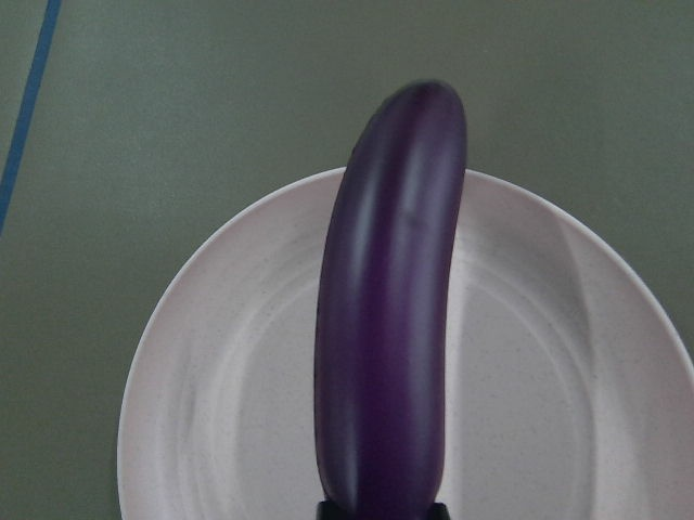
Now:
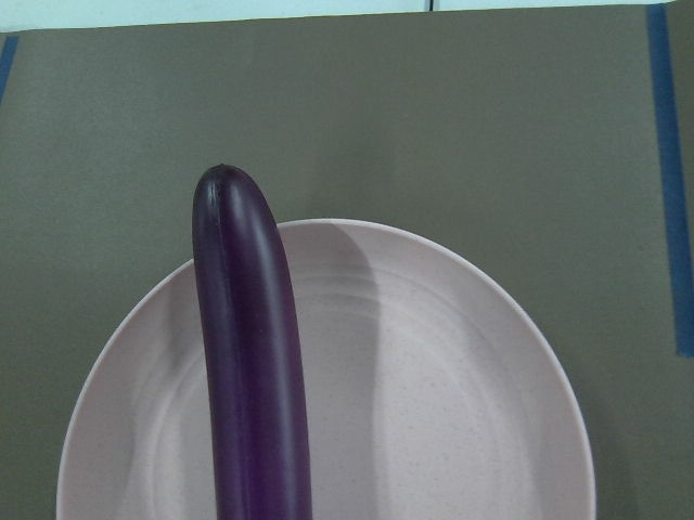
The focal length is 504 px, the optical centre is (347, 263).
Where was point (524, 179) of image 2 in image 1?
[629, 123]
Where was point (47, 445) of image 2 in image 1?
[103, 396]
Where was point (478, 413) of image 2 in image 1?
[571, 383]
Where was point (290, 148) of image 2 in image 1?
[359, 88]
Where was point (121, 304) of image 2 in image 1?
[178, 253]
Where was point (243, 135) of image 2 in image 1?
[308, 73]
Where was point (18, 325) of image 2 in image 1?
[73, 272]
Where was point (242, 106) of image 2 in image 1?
[307, 41]
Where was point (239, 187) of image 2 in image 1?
moved
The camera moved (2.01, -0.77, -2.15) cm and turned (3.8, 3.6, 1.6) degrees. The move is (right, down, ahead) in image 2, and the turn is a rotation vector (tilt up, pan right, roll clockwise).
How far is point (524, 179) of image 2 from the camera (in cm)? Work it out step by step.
Same point in image 1: (629, 123)
Lens distortion: small
Without the rotation = (629, 123) rotated by (-3.8, -3.6, -1.6) degrees = (581, 155)
Shift in x = 581 - 524 = 57 px
Pixels from centre = 581 - 347 = 234 px
Depth = (focal length · move right - pixels from centre · move ahead) / shift = (504 · 2.01 - 234 · (-2.15)) / 57 = (1013.04 - (-503.1)) / 57 = 1516.14 / 57 = 26.6 cm
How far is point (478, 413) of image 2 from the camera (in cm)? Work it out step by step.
Same point in image 1: (571, 383)
Lens distortion: small
Without the rotation = (571, 383) rotated by (-3.8, -3.6, -1.6) degrees = (541, 409)
Shift in x = 541 - 478 = 63 px
Pixels from centre = 541 - 347 = 194 px
Depth = (focal length · move right - pixels from centre · move ahead) / shift = (504 · 2.01 - 194 · (-2.15)) / 63 = (1013.04 - (-417.1)) / 63 = 1430.14 / 63 = 22.7 cm
